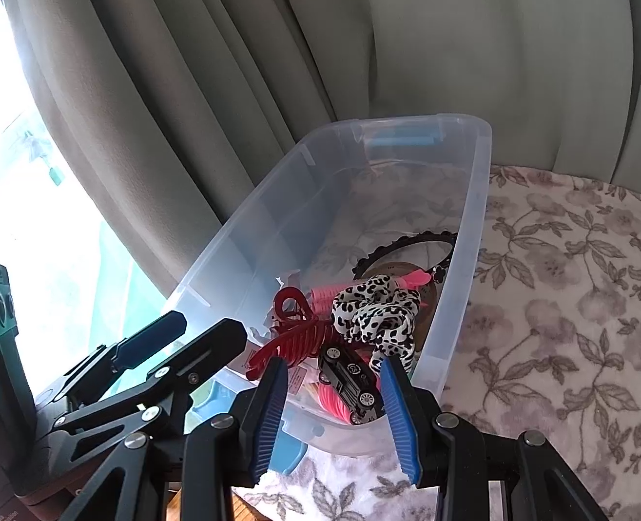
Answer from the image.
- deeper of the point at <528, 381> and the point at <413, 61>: the point at <413, 61>
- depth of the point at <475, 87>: 398mm
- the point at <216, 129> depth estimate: 395mm
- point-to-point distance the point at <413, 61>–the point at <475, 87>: 113mm
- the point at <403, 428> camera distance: 78mm
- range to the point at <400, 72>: 428mm
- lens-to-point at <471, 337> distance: 332mm
